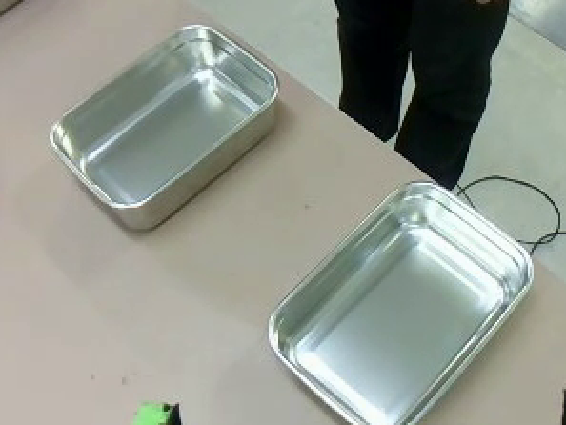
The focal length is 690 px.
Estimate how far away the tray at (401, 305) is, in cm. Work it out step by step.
Physical size ≈ 13.0 cm
Edge pixels: (339, 248), (467, 365)
Apparent size = √((467 - 339)² + (365 - 248)²) = 173 px
Depth = focal length · physical size / apparent size = 690 · 13.0 / 173 = 51.8 cm
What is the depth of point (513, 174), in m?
1.682
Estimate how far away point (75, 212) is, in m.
0.584
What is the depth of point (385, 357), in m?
0.526
